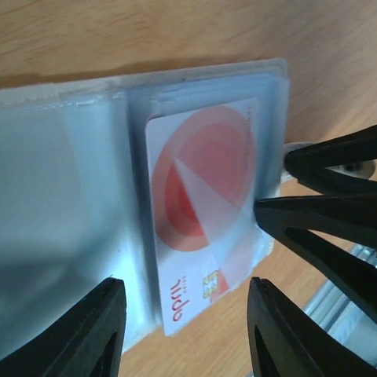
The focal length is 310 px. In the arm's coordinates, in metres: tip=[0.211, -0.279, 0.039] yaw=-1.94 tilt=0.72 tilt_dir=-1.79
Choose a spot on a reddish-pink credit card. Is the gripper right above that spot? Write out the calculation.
Reddish-pink credit card: pixel (203, 196)
Where the gripper would land: (150, 266)
Error right in the image ≈ 0.023 m
Error up in the image ≈ 0.022 m
Image right, in the arm's axes = (cos(yaw), sin(yaw)) = (cos(-1.94), sin(-1.94)) = (-0.361, -0.933)
Image up, in the arm's axes = (-sin(yaw), cos(yaw)) = (0.933, -0.361)
Move = error right × image right + error up × image up = 0.023 × (-0.361, -0.933) + 0.022 × (0.933, -0.361) = (0.012, -0.029) m
New position = tip + move = (0.211, -0.279) + (0.012, -0.029) = (0.223, -0.308) m
Length of the move = √(0.012² + (-0.029)²) = 0.031 m
Lined up (within 0.02 m)? 0.031 ≥ 0.02, so no
